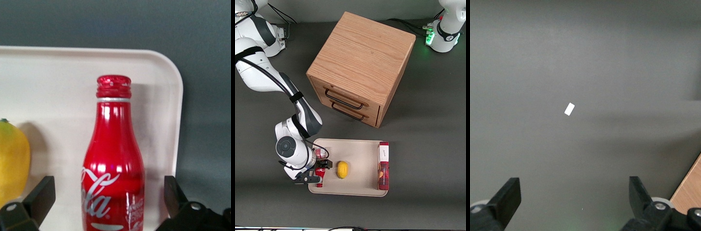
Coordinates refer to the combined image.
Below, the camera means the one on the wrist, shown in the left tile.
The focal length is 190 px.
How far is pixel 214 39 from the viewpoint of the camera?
0.571 feet

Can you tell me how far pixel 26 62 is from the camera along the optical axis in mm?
200

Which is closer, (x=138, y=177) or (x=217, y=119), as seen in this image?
(x=138, y=177)

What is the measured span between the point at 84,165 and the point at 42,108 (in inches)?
3.39

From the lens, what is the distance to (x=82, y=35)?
192mm

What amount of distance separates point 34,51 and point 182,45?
151 millimetres

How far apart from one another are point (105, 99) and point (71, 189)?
0.358 ft

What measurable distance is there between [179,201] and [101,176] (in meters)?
0.06

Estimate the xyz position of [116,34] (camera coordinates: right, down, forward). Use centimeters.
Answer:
(0.1, -8.2, 18.7)

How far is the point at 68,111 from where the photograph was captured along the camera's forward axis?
19.4 cm

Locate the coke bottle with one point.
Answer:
(113, 166)

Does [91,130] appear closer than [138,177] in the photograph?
No

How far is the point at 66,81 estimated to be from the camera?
0.19m

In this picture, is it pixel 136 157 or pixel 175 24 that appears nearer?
pixel 136 157

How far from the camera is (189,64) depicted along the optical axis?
177mm

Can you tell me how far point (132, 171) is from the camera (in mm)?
138

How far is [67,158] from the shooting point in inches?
7.63

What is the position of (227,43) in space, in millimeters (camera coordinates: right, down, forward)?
(106, -68, 172)
